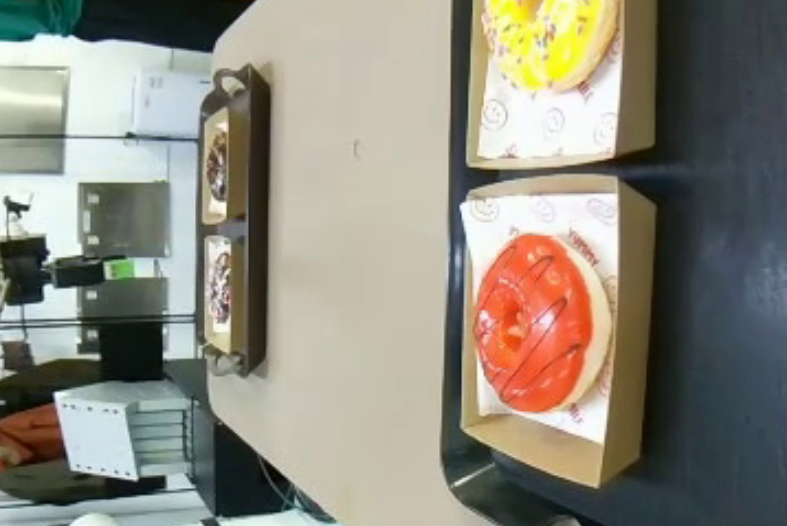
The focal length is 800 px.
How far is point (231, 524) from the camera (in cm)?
112.9
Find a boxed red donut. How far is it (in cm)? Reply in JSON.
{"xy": [559, 247], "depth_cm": 39.1}
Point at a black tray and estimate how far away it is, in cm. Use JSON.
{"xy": [748, 174], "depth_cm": 30.9}
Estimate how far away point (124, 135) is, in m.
4.294
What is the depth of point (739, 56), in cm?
30.5
